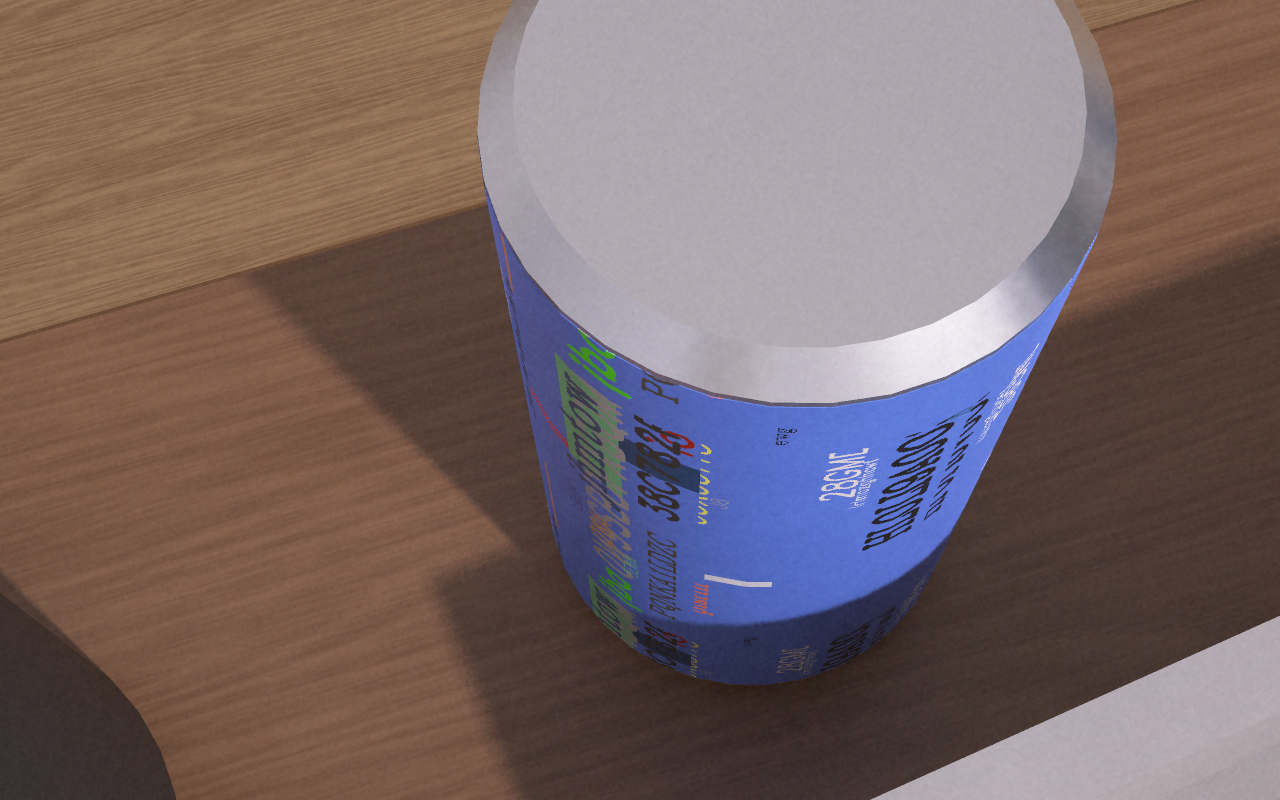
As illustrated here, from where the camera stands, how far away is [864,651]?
26.4cm

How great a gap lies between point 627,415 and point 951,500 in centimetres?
5.5

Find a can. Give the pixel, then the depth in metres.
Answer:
(781,294), 0.158 metres

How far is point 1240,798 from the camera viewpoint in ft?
0.839

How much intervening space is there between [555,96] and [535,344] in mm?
29

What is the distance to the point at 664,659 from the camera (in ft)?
0.852

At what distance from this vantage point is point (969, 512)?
0.912ft

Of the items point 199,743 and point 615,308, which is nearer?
point 615,308

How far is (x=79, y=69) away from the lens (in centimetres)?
142.6

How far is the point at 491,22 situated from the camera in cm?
143.8

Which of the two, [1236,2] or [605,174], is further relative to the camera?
[1236,2]

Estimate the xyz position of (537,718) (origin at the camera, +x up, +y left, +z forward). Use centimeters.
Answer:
(-5.1, 1.6, 26.5)

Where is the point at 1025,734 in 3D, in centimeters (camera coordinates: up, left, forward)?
(-3.8, -4.4, 18.8)

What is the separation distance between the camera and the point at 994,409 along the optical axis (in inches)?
7.17

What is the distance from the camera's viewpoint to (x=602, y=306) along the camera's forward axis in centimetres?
16.0

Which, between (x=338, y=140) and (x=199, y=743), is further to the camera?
(x=338, y=140)

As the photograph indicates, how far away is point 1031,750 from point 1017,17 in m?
0.081

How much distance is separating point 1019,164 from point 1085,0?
4.462 feet
